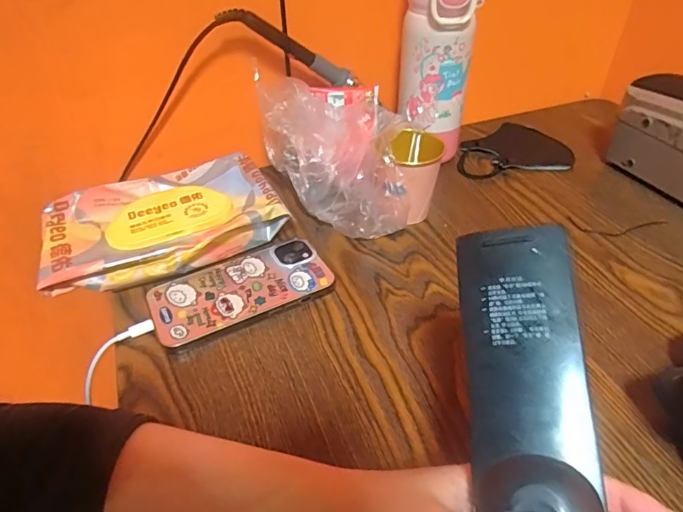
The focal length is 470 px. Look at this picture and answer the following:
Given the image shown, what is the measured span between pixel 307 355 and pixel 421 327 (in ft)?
0.301

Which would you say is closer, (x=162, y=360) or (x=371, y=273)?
(x=162, y=360)

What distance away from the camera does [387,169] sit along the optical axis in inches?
16.83

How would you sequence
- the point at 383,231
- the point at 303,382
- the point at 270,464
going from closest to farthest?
the point at 270,464
the point at 303,382
the point at 383,231

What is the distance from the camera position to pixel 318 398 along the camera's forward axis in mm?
327

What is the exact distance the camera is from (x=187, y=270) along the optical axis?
41.5 centimetres

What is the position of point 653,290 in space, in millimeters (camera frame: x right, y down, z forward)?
(262, 29, 395)

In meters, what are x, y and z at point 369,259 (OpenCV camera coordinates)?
(0.026, 0.004, 0.440)

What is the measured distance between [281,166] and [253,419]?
0.264 metres

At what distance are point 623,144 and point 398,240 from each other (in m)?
0.281

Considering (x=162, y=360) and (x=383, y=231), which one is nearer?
(x=162, y=360)

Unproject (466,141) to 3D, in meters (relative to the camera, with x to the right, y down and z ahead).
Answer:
(0.156, -0.143, 0.588)

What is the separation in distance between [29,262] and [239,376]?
0.355m

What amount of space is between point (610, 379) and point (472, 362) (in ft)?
0.593

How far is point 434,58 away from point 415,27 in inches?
1.37

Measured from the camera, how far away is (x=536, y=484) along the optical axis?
18.2cm

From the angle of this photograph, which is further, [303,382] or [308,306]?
[308,306]

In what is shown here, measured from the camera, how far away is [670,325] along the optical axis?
36.7 centimetres

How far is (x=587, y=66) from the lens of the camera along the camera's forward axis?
696 mm

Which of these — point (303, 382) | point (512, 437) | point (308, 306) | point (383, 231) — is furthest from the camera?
point (383, 231)

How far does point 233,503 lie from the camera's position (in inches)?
8.90

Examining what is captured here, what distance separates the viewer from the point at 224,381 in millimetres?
338

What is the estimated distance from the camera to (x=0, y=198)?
1.631 feet
